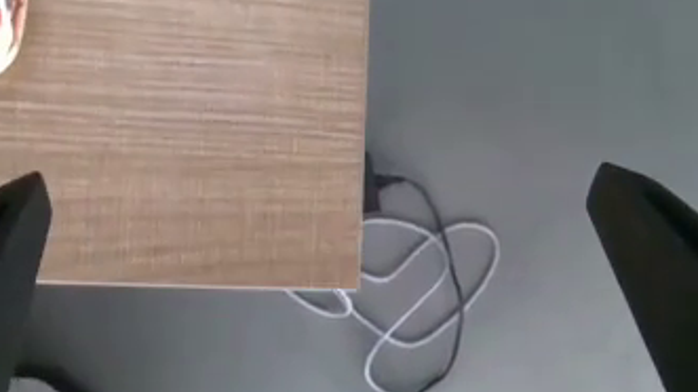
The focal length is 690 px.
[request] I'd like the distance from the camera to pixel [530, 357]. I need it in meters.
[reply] 1.154
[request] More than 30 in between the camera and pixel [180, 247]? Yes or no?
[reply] no
